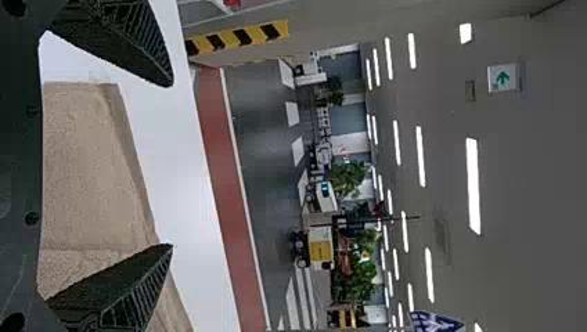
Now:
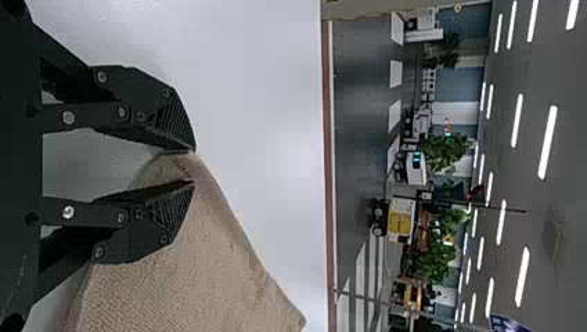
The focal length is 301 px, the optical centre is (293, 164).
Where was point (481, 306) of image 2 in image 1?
[406, 312]
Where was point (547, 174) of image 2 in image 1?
[426, 182]
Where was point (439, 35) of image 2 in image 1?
[323, 78]
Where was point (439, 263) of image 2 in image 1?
[364, 282]
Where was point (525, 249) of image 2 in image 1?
[426, 250]
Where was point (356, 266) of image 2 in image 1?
[287, 303]
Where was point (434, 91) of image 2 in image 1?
[329, 127]
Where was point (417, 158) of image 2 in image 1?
[325, 187]
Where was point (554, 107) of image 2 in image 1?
[418, 127]
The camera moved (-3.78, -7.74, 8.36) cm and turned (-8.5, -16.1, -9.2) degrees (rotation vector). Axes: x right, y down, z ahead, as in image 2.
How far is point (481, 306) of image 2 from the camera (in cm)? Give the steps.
In image 1: (406, 312)
Lens distortion: small
With the camera's turn undone = (406, 312) rotated by (8.5, 16.1, 9.2) degrees = (479, 301)
Parallax in y = 301 − 306 = -5 px, too small to triangulate
Depth ≈ 918.5 cm
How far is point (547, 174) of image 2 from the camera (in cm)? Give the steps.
In image 1: (426, 182)
Lens distortion: small
With the camera's turn undone = (426, 182) rotated by (8.5, 16.1, 9.2) degrees = (542, 169)
Parallax in x = 542 − 547 = -5 px, too small to triangulate
Depth ≈ 497.9 cm
